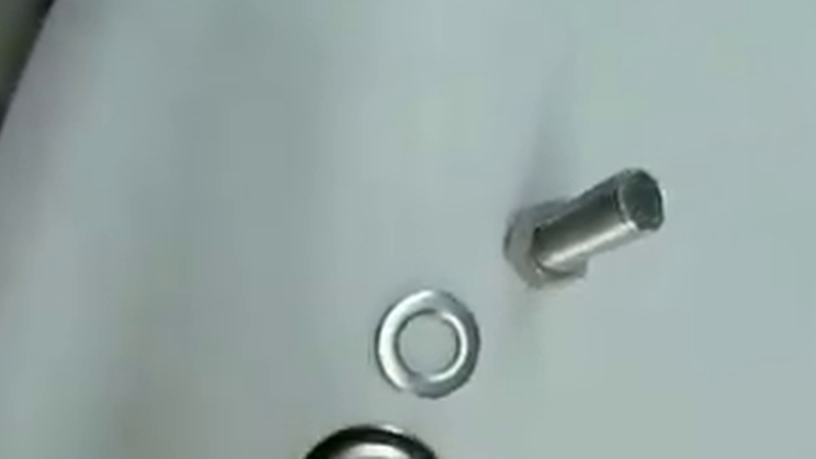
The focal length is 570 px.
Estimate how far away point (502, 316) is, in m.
0.193
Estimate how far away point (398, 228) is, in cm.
19.6
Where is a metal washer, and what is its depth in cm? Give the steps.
Pixel: (430, 305)
Edges: (428, 292), (428, 396)
Apparent span = 396 - 292 = 104 px
Physical span: about 3.5 cm
Depth = focal length * physical span / apparent span = 570 * 3.5 / 104 = 19.2 cm
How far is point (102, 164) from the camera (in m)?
0.191
